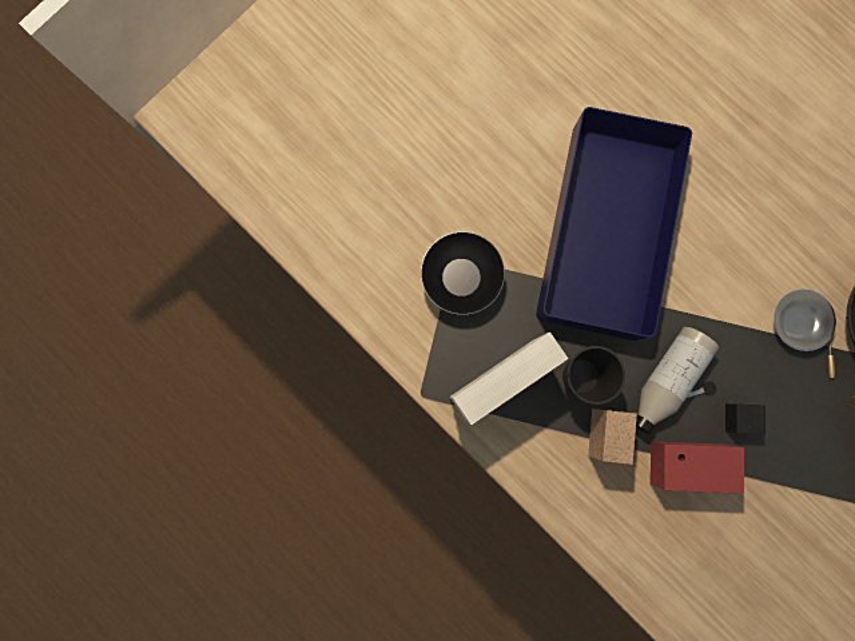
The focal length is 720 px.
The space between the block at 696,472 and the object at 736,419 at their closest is 18 millimetres.
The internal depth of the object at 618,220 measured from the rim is 65 millimetres.
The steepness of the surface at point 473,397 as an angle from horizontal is 0 degrees.
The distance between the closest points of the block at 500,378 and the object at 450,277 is 73 millimetres.
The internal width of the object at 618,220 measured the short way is 149 millimetres.
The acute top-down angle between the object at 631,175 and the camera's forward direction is 13 degrees.
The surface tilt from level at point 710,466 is 0 degrees.
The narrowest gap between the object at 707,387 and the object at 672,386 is 13 millimetres.
